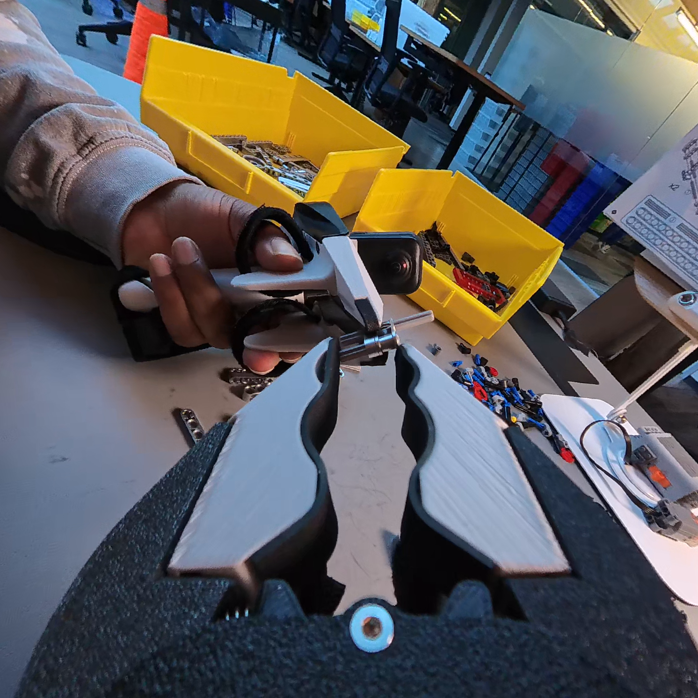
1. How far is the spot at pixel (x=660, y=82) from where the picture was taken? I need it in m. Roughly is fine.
3.63
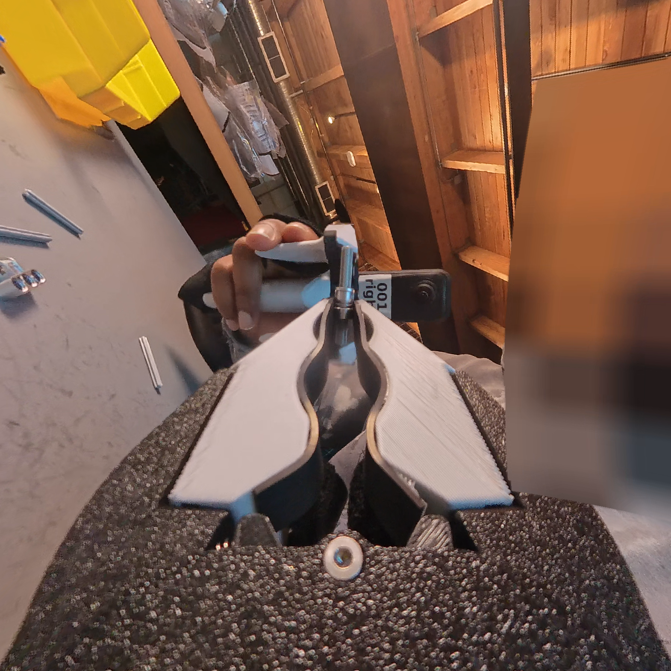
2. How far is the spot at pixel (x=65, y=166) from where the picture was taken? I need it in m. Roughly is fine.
0.28
